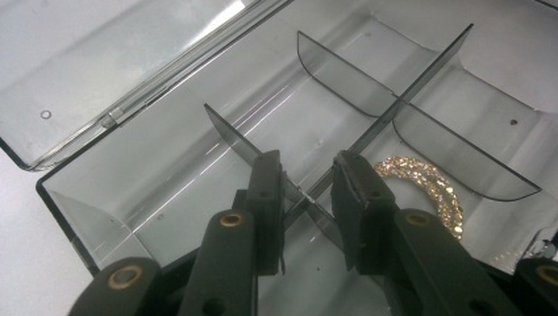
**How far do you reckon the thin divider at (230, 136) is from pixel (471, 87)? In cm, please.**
Taking depth into account, the thin divider at (230, 136) and pixel (471, 87) are 12.9 centimeters apart.

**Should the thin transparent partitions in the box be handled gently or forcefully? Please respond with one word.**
Gently

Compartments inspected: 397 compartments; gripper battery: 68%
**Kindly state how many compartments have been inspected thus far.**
A total of 397 compartments have been inspected.

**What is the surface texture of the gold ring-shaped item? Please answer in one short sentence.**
Its surface is rough and sparkling, with a glittery, beaded appearance.

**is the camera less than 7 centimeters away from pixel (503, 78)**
no

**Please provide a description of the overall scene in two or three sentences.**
A transparent, grey-tinted plastic box with its lid open rests on a pale surface, and upright partitions split its interior into compartments. A glittering gold ring-shaped item lies in one compartment on the right. The dark fingers of a gripper extend into view from the bottom of the image.

